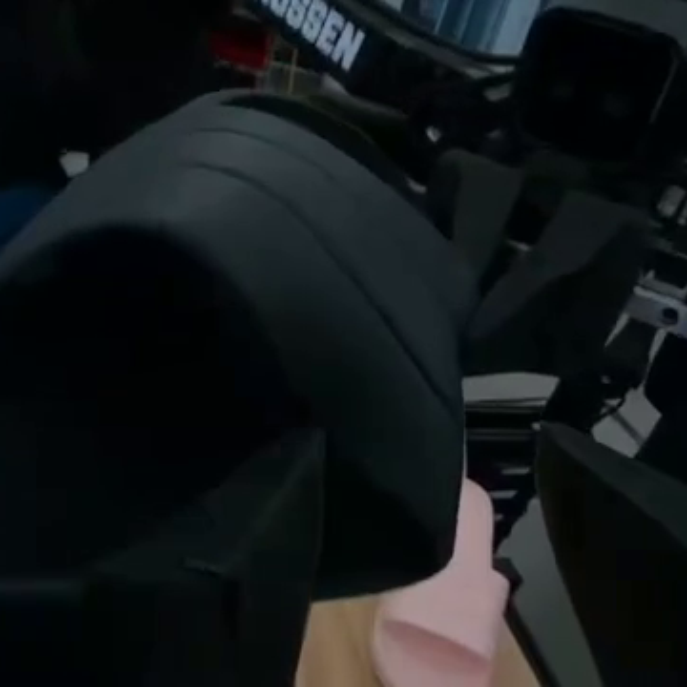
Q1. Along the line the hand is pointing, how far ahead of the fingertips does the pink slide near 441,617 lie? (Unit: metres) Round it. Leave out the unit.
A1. 0.29

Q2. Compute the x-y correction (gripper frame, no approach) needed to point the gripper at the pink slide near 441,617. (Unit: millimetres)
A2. 40 right, then 310 down

